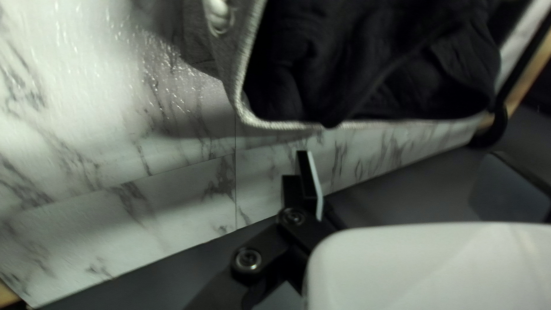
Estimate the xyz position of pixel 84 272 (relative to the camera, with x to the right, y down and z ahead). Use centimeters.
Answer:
(-22.9, 14.5, 37.9)

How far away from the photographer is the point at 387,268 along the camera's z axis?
0.226 feet

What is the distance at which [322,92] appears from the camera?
219 mm

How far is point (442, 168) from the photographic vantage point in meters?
0.66

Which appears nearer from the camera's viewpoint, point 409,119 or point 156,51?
point 156,51

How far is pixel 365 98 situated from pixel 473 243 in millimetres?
157

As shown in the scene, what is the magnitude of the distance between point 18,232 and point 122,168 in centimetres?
11.8

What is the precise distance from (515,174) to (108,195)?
34.7cm

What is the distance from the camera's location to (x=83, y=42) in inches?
9.42

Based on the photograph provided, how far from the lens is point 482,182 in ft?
0.47

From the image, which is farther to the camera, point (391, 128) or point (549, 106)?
point (549, 106)

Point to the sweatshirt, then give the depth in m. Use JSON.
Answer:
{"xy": [368, 63], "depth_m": 0.214}

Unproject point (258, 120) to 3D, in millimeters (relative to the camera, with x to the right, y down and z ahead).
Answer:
(-6, -26, 220)

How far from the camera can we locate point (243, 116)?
21.1 centimetres

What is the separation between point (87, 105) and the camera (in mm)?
268

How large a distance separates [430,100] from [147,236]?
36.5cm

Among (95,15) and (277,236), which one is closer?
(277,236)

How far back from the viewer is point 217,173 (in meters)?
0.39
